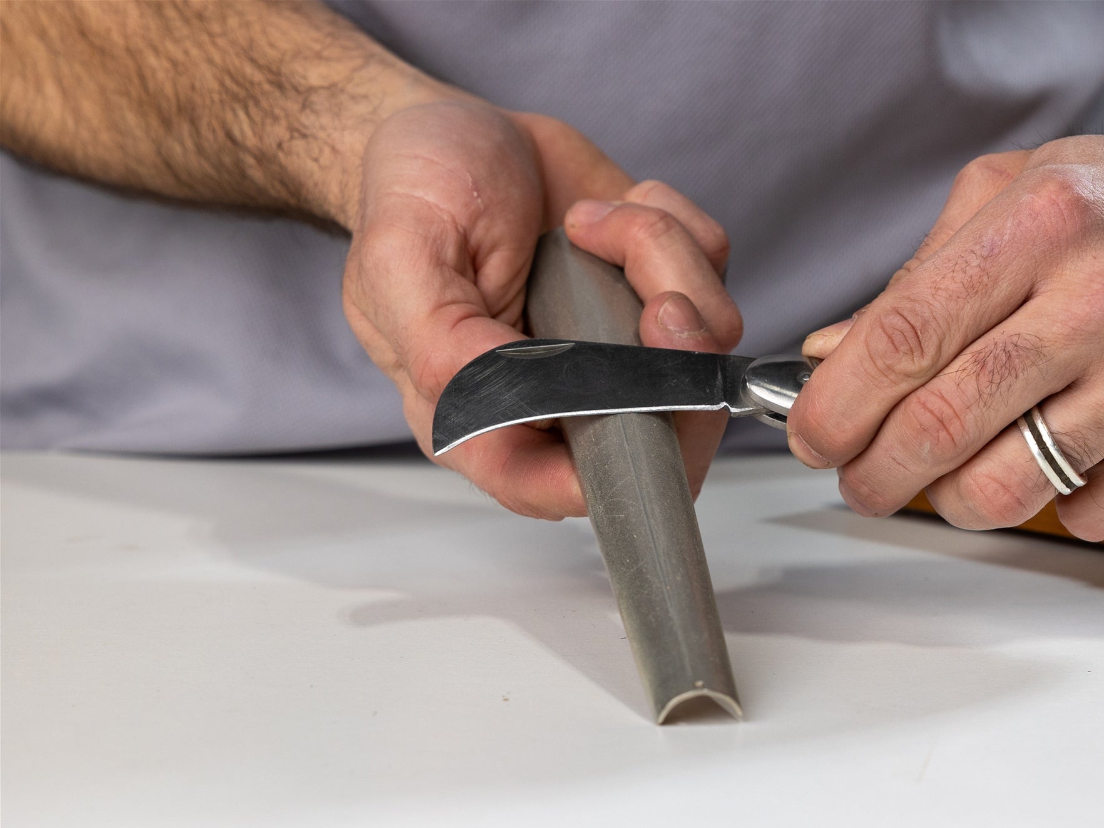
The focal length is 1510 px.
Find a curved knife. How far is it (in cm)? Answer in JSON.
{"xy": [609, 384], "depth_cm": 35.8}
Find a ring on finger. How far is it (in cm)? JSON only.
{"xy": [1049, 452], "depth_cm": 34.9}
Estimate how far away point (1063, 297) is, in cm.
33.5
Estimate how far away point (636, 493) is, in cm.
34.8
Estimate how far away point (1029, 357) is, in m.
0.335
